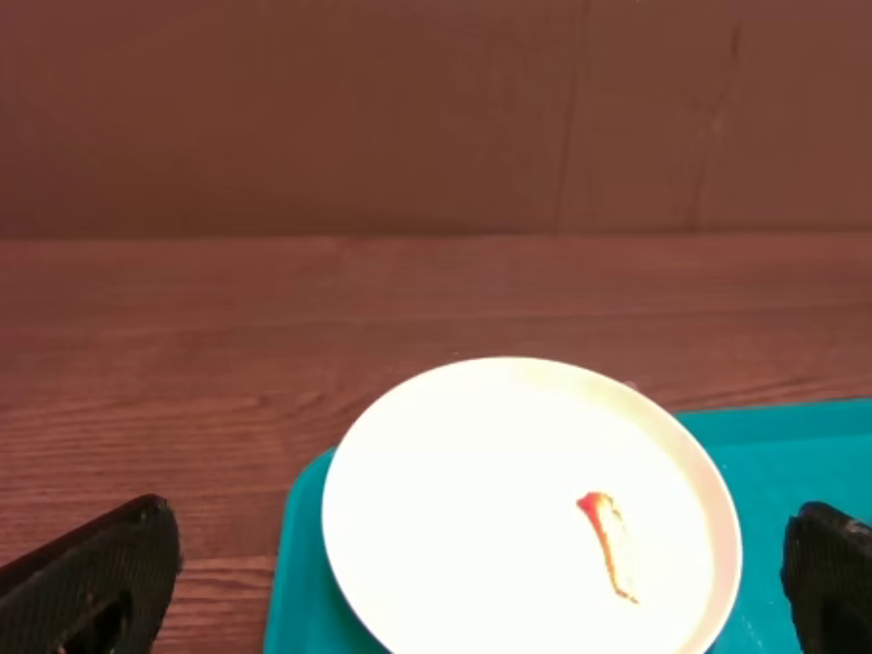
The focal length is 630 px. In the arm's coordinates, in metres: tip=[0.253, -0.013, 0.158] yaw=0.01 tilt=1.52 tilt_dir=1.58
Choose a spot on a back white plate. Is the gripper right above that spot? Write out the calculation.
Back white plate: pixel (528, 509)
Going straight down, the gripper lands: below the image
Offset right in the image ≈ 0.031 m
Offset up in the image ≈ 0.153 m
Image right, in the arm's axes = (cos(yaw), sin(yaw)) = (cos(0.01), sin(0.01)) = (1.000, 0.010)
Image up, in the arm's axes = (-sin(yaw), cos(yaw)) = (-0.010, 1.000)
Move = offset right × image right + offset up × image up = 0.031 × (1.000, 0.010) + 0.153 × (-0.010, 1.000) = (0.029, 0.153) m
Target = tip + move = (0.253, -0.013) + (0.029, 0.153) = (0.282, 0.140) m
Length of the move = √(0.029² + 0.153²) = 0.156 m
Lined up (within 0.02 m)? 0.156 ≥ 0.02, so no
